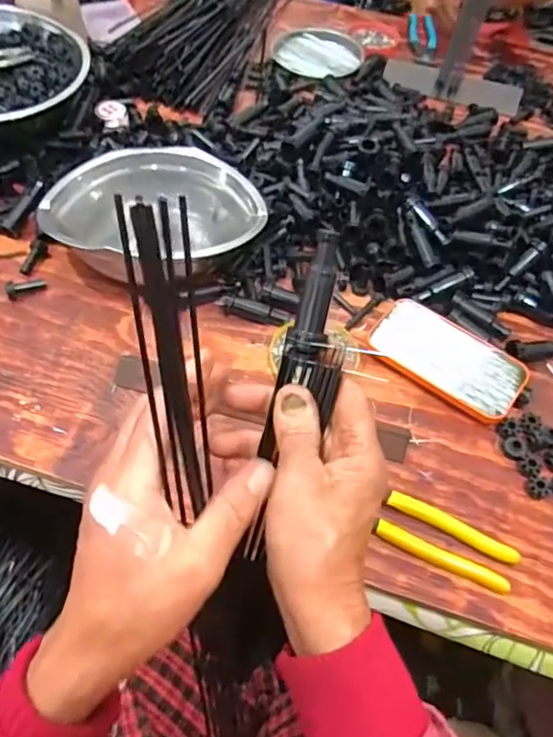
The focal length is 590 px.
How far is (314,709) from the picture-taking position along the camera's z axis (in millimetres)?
301

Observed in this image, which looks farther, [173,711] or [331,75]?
[331,75]

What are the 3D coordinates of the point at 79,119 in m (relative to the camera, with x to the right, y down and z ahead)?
(-0.238, -0.301, 0.710)

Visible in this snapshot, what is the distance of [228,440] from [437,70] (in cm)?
74.4

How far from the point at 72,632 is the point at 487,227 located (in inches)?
21.55

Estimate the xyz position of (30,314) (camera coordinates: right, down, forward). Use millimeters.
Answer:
(-243, -53, 583)

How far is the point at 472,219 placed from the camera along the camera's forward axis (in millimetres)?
626

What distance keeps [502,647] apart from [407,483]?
143 millimetres

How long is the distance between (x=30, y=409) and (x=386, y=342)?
33.4 centimetres

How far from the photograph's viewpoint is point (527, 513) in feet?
1.634

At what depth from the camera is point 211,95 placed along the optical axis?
0.804m

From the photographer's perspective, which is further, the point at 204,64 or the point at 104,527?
the point at 204,64

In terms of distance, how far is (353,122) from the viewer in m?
0.734

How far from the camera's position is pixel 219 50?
863mm

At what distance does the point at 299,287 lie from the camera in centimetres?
61.8

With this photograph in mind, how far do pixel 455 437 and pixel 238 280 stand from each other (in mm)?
266

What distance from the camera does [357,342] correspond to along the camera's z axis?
0.578 metres

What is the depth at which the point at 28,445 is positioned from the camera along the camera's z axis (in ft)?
1.649

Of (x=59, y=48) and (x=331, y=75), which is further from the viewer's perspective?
(x=331, y=75)

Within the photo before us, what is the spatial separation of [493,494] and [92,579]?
0.351 m

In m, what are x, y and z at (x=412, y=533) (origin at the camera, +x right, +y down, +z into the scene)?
(0.110, 0.133, 0.475)

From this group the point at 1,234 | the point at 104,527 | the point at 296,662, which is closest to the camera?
the point at 104,527

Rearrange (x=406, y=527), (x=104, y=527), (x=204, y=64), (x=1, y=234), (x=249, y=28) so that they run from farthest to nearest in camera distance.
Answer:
(x=249, y=28) → (x=204, y=64) → (x=1, y=234) → (x=406, y=527) → (x=104, y=527)
